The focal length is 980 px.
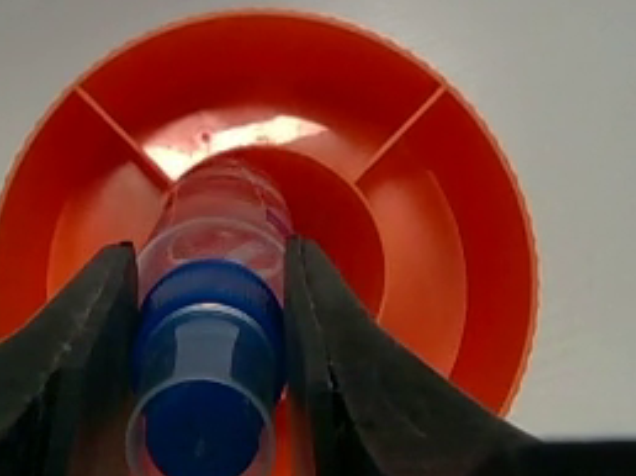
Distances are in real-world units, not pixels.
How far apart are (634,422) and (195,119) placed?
0.646ft

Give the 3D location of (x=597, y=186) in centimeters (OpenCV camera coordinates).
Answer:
(10.4, -2.0, 37.3)

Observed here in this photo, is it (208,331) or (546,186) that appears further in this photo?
(546,186)

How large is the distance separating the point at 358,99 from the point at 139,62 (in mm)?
64

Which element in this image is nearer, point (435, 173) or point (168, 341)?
point (168, 341)

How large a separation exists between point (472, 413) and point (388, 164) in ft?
0.672

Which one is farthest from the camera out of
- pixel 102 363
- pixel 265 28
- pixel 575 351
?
pixel 575 351

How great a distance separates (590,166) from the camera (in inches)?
14.70

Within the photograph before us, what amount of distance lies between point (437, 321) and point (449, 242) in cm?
2.3

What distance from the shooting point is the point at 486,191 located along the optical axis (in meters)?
0.275

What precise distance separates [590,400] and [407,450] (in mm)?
307

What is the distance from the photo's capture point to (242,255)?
14.0 centimetres

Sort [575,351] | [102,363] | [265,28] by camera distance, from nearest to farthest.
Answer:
[102,363] < [265,28] < [575,351]

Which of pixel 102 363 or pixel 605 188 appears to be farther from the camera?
pixel 605 188

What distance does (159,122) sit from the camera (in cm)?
28.3

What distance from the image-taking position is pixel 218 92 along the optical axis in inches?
11.21

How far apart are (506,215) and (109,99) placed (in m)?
0.115

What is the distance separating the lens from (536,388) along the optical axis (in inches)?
14.33

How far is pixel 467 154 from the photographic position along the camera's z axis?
10.85 inches

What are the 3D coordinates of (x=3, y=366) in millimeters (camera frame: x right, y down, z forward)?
(-31, 13, 95)

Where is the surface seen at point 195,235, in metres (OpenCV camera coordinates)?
(-0.018, -0.001, 0.147)

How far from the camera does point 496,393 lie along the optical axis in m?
0.270

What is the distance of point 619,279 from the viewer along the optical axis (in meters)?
0.371
